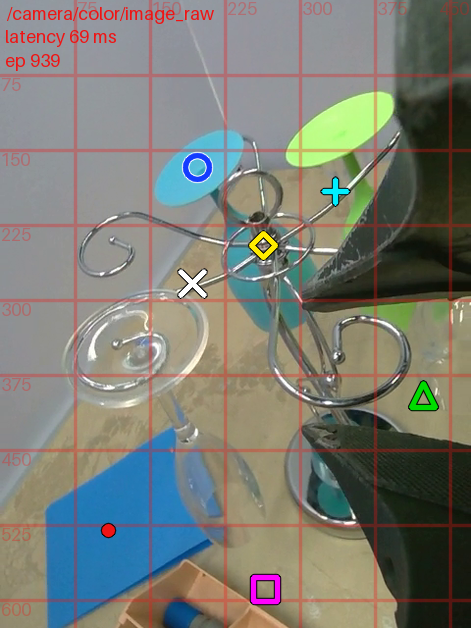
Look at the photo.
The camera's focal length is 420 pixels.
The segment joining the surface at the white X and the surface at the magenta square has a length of 0.53 meters.
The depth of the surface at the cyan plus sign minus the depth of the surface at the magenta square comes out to 0.44 meters.
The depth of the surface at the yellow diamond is 0.24 meters.
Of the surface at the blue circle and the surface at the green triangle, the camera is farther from the surface at the green triangle.
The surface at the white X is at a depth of 0.81 meters.
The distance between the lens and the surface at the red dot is 0.50 meters.
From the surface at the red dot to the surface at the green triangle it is 0.42 meters.
